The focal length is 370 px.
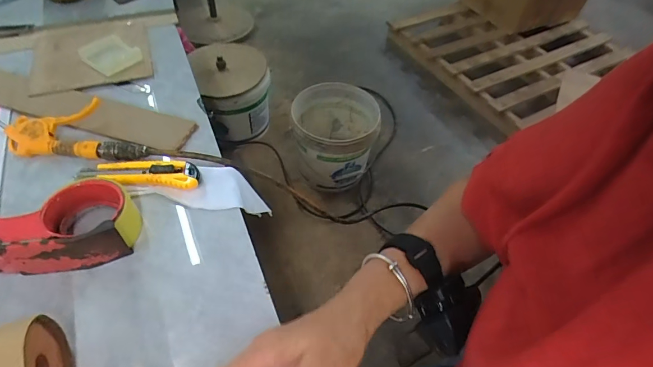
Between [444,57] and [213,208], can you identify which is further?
[444,57]

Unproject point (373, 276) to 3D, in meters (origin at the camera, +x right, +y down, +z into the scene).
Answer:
(0.036, 0.072, 0.287)

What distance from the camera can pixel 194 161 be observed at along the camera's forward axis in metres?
0.493

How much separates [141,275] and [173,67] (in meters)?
0.364

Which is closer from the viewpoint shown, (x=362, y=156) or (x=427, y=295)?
(x=427, y=295)

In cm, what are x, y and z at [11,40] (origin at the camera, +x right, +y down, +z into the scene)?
(-56.2, -25.6, 66.0)

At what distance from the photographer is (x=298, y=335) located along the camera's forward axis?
0.785ft

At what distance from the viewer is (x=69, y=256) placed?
0.382 meters

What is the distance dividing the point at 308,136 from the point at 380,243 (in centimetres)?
45.1

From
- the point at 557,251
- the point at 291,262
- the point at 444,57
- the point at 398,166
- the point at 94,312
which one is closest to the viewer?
the point at 557,251

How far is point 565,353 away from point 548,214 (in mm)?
88

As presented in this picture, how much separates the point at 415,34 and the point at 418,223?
2027mm

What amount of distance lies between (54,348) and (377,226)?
1.050 meters

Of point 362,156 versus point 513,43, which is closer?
point 362,156

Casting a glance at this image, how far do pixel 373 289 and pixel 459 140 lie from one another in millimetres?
1477

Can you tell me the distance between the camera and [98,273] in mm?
405

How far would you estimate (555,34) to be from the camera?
2.289 meters

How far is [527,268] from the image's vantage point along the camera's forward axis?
235 millimetres

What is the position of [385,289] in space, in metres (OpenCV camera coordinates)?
(0.045, 0.080, 0.280)

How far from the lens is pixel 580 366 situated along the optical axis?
0.172 metres

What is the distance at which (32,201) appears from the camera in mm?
460

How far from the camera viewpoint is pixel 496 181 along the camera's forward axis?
12.13 inches

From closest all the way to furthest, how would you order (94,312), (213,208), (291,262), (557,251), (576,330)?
(576,330) → (557,251) → (94,312) → (213,208) → (291,262)
